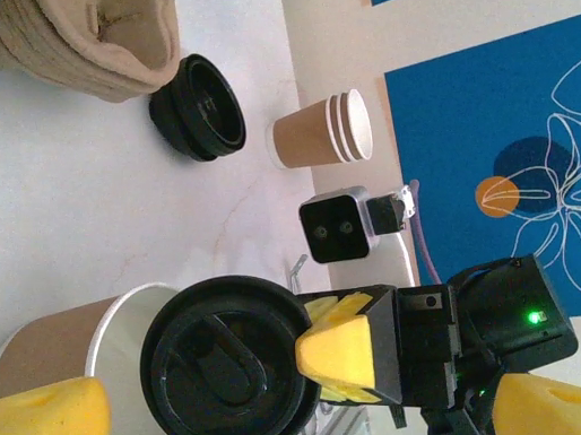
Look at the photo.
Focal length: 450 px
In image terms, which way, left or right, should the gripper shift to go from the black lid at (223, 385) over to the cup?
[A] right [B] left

B

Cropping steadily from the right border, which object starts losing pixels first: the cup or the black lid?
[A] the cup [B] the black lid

B

